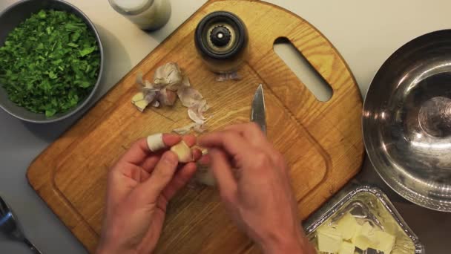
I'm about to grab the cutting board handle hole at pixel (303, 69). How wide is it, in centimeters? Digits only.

2.3

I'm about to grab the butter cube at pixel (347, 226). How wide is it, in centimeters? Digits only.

2.7

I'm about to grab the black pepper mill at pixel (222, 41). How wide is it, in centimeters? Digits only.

6.1

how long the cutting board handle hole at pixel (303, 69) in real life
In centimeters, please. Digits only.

10.2

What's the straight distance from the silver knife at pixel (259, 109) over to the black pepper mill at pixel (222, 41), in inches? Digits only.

3.9

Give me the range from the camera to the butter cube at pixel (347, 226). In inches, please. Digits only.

27.6

